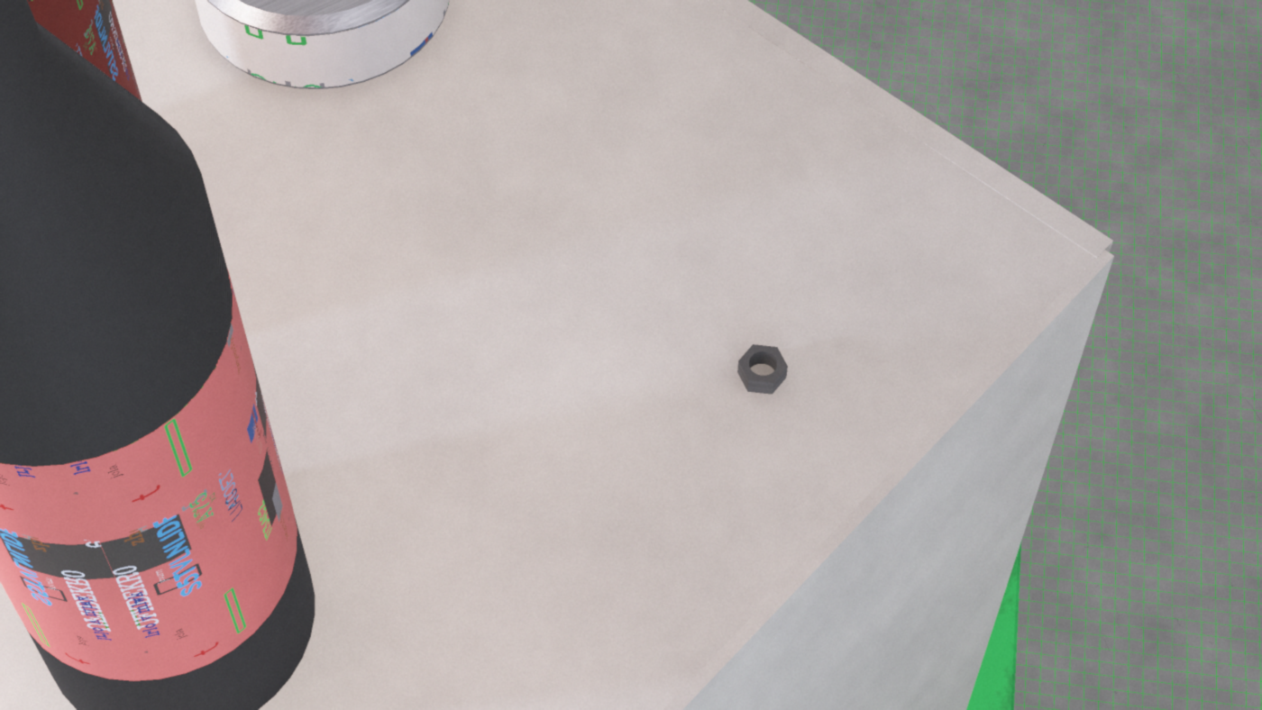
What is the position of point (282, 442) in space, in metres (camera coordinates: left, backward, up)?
(0.103, -0.636, -0.026)

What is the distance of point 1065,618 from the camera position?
2042 mm

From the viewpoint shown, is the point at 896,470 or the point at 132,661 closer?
the point at 132,661

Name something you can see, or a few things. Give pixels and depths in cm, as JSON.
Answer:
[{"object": "nut", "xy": [762, 358], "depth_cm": 64.8}]

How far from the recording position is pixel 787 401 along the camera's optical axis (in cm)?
64.4

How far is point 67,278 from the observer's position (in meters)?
0.421

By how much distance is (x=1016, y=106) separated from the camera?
2379mm

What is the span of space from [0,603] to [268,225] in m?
0.146

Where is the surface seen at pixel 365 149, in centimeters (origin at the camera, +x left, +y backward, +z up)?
(8.6, -69.5, 6.6)

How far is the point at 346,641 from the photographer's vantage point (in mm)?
601

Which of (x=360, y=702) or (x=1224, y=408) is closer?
(x=360, y=702)

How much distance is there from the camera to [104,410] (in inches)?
17.63

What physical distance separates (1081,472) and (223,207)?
1564mm

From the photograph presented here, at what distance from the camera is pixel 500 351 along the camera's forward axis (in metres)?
0.653

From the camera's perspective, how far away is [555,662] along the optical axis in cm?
59.8

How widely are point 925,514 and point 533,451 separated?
0.131 meters

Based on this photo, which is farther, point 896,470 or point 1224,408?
point 1224,408

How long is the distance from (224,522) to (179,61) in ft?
0.823
